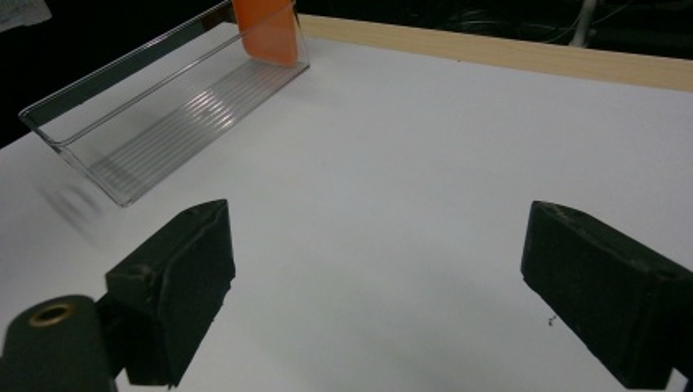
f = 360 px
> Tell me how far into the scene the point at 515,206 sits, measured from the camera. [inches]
9 inches.
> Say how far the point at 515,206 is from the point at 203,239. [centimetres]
21 centimetres.
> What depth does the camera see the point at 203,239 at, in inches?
3 inches.
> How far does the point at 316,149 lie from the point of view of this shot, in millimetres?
310 millimetres.
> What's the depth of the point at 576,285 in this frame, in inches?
3 inches.
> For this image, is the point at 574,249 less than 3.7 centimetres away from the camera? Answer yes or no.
No.
